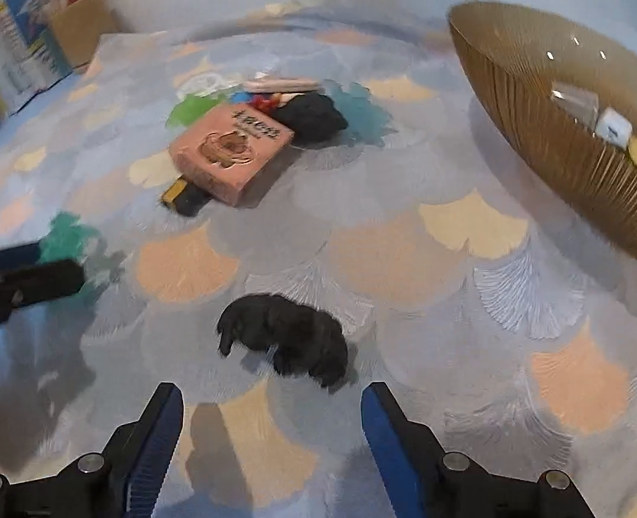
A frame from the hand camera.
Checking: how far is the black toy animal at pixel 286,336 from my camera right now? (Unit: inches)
4.7in
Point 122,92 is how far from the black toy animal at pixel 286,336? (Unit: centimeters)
35.5cm
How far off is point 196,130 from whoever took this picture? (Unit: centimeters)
18.7cm
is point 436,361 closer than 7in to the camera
yes
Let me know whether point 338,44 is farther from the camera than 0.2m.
yes
